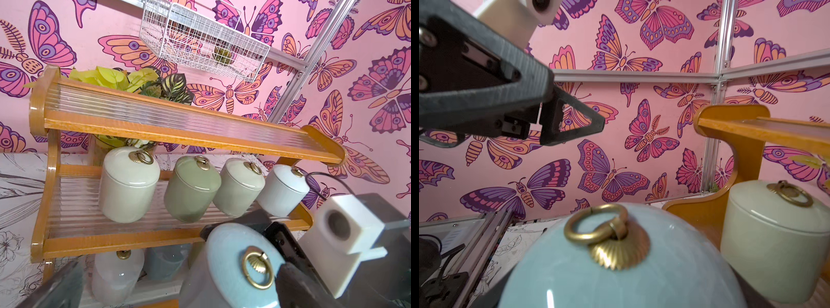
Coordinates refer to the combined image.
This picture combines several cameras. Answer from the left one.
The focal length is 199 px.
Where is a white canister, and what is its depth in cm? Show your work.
Pixel: (118, 273)
Opposite edges: (90, 280), (140, 276)
Size in pixels = √((140 - 90)² + (280 - 276)²) = 50 px
Real size ≈ 7.4 cm
Depth = focal length × real size / size in pixels = 199 × 7.4 / 50 = 29.5 cm
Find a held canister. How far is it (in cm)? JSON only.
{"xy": [239, 278], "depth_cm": 14.6}
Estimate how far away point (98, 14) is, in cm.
44.3
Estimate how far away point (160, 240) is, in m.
0.271
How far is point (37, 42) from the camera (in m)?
0.431
